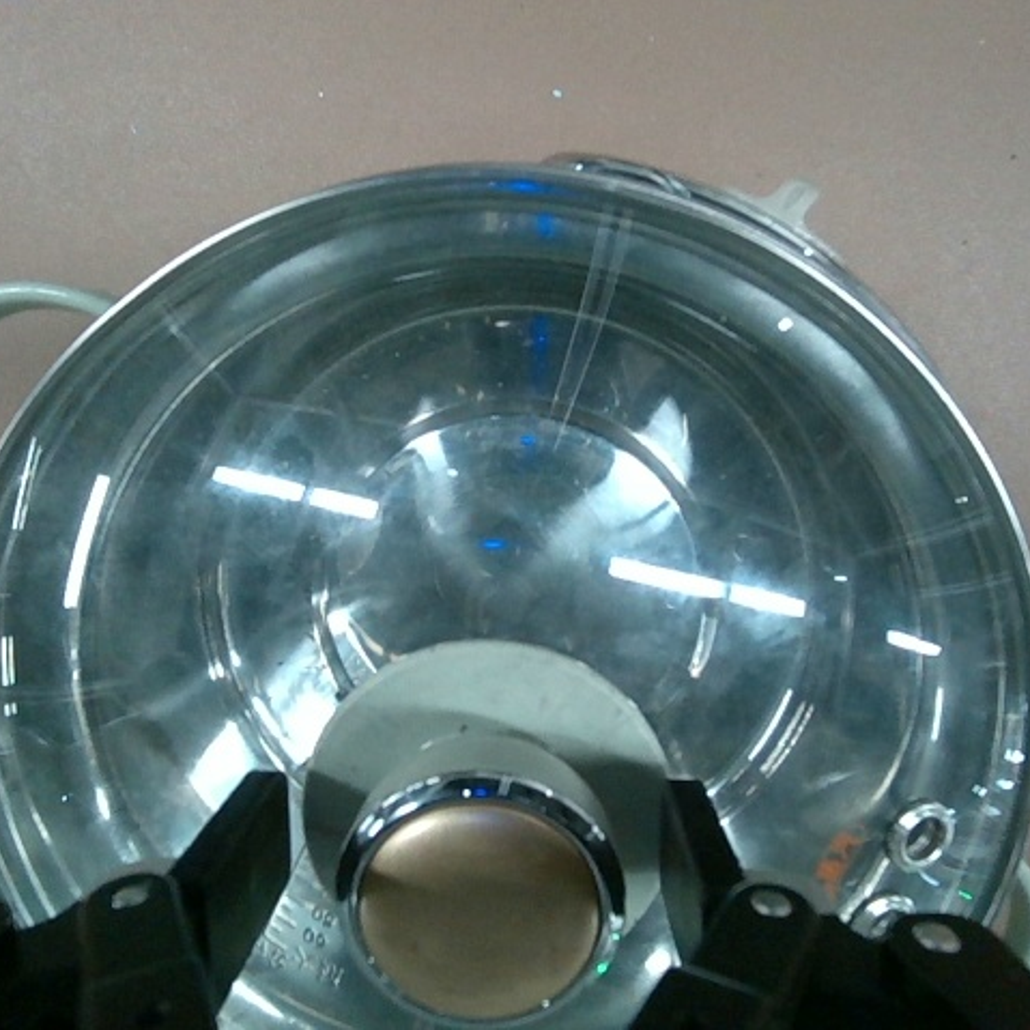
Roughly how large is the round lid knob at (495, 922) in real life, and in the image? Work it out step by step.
True size: about 3.7 cm
Edge pixels: (397, 825), (562, 989)
Size in the image = sqrt((562 - 397)^2 + (989 - 825)^2) = 233 px
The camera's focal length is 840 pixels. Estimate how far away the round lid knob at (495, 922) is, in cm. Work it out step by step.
Distance from the camera = focal length * true size / size in the image = 840 * 3.7 / 233 = 13.3 cm
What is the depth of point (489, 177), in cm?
15.5
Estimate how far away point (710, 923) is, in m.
0.114
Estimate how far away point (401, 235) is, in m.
0.163
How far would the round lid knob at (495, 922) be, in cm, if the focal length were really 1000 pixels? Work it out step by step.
Distance from the camera = focal length * true size / size in the image = 1000 * 3.7 / 233 = 15.9 cm
